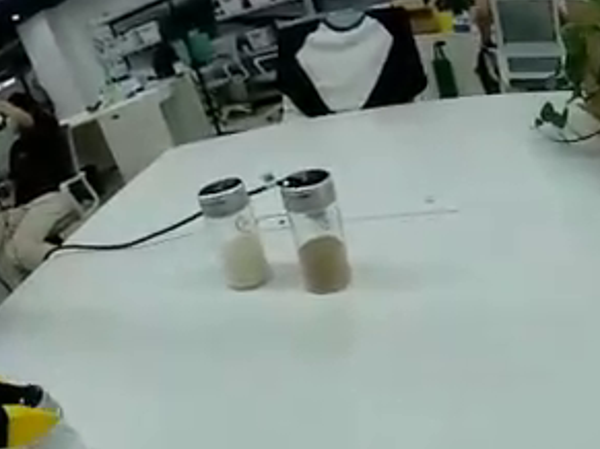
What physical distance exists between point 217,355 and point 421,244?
0.911ft

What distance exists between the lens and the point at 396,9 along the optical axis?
1101mm

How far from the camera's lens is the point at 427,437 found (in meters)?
0.286

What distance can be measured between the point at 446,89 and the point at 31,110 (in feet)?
8.187

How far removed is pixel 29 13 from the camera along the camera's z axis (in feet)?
15.809

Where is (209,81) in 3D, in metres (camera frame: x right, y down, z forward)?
(-0.930, -1.634, 4.657)

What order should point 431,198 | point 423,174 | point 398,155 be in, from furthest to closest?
point 398,155 → point 423,174 → point 431,198

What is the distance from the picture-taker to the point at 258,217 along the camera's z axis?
2.234 ft

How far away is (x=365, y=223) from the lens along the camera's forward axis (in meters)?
0.594

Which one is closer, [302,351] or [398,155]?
[302,351]

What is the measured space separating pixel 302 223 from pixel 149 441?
0.836 ft

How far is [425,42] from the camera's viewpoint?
8.391ft

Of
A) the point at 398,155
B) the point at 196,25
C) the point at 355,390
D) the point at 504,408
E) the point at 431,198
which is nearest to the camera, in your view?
the point at 504,408

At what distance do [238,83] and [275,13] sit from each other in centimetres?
100.1

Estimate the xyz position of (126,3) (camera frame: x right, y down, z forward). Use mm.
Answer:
(-2049, -3090, 4999)

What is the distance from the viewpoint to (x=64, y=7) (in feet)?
16.655

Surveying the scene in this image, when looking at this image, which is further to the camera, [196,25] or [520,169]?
[196,25]

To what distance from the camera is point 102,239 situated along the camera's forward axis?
0.763 metres

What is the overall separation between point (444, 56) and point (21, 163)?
102.97 inches

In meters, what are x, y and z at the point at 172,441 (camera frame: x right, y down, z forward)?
(-0.100, 0.183, 0.320)

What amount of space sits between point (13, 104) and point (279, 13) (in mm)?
3531

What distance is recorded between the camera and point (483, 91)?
2.676 m

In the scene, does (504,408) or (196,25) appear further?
(196,25)
